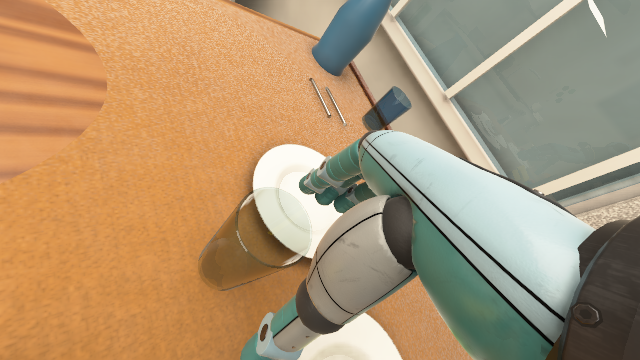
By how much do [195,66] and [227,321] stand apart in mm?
381

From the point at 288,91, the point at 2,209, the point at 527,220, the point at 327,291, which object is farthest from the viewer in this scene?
the point at 288,91

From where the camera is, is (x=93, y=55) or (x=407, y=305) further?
(x=407, y=305)

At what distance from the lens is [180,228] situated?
0.283 m

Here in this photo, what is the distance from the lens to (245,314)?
0.922ft

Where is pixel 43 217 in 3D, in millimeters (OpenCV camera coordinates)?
(-245, 33, 222)

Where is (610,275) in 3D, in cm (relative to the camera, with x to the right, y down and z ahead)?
(5.0, 1.6, 4.3)

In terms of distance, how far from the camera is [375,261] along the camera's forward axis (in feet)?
0.281

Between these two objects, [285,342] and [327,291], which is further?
[285,342]

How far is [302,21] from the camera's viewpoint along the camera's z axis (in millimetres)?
1228

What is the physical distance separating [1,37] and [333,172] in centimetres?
39.0

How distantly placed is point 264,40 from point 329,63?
18.1 cm

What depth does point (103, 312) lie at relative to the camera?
0.709ft

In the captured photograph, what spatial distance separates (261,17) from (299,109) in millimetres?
299

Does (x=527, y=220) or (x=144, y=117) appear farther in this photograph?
(x=144, y=117)

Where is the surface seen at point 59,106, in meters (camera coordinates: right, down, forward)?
(-0.280, -0.079, 0.270)

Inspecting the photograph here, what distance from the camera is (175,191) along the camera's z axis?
299mm

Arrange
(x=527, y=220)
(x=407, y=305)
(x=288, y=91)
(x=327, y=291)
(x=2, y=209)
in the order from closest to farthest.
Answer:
(x=527, y=220), (x=327, y=291), (x=2, y=209), (x=407, y=305), (x=288, y=91)

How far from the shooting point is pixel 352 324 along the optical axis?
0.337 m

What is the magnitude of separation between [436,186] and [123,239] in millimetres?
292

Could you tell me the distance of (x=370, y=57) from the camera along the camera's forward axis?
979 mm

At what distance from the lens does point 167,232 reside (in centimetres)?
27.4

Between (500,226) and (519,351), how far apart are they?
1.00 inches
